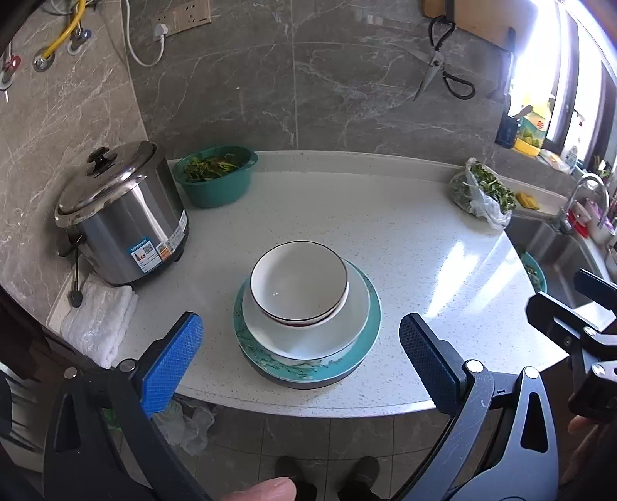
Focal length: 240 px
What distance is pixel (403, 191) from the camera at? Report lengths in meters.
0.531 m
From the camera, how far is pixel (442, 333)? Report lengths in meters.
0.304 m
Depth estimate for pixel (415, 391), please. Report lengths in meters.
0.252 m
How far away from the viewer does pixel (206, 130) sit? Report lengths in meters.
0.473 m
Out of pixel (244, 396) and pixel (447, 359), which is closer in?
pixel (447, 359)
